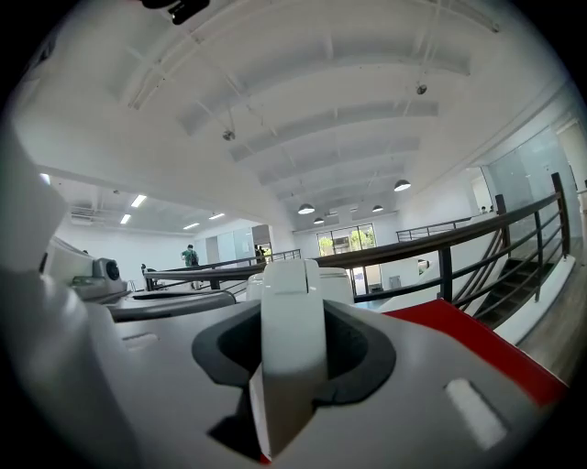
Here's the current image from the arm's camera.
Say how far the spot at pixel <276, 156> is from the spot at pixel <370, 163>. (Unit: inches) 119.1
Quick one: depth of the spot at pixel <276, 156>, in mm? 3501
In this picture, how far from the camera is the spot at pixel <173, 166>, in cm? 173.6
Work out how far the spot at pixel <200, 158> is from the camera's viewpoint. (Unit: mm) 2262
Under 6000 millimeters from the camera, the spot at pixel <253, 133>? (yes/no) yes
